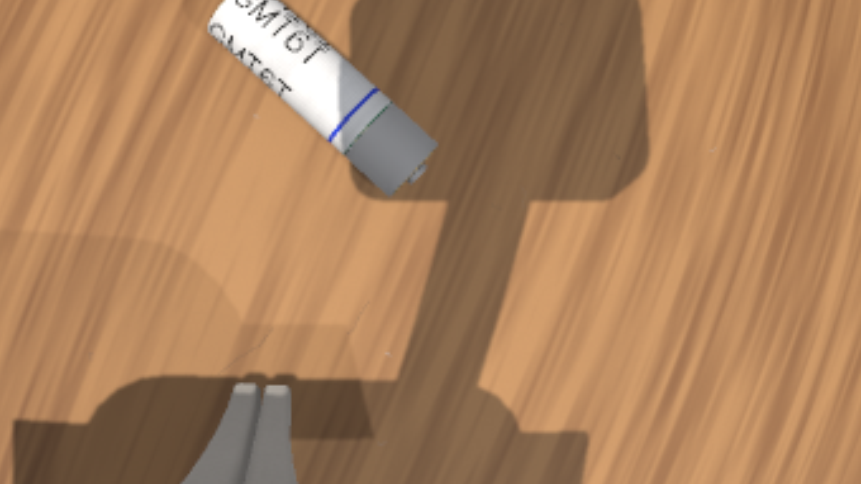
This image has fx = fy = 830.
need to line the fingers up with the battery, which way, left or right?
Right.
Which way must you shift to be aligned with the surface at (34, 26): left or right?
Left.
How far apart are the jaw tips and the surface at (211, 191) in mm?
44 millimeters.
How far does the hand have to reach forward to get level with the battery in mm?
21 millimeters.
